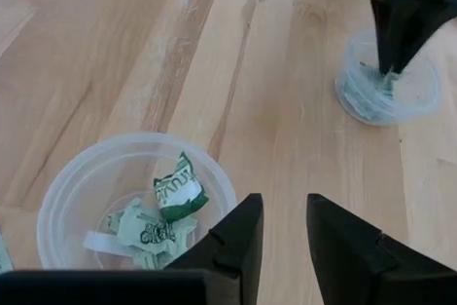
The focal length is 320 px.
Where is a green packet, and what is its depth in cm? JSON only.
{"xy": [180, 192], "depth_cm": 20.7}
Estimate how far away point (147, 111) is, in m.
0.265
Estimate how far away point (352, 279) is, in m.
0.068
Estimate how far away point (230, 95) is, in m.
0.300
